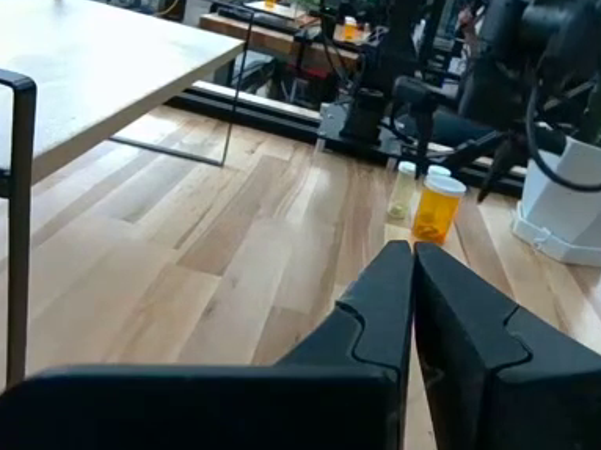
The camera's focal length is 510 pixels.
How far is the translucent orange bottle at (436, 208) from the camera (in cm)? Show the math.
Physical size ≈ 4.1 cm
Edge pixels: (420, 204), (456, 214)
Size in the image = √((456 - 420)² + (214 - 204)²) = 37 px
Depth = focal length × physical size / size in the image = 510 × 4.1 / 37 = 56.5 cm
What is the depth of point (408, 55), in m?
0.710
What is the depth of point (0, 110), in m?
0.237
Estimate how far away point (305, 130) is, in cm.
75.6
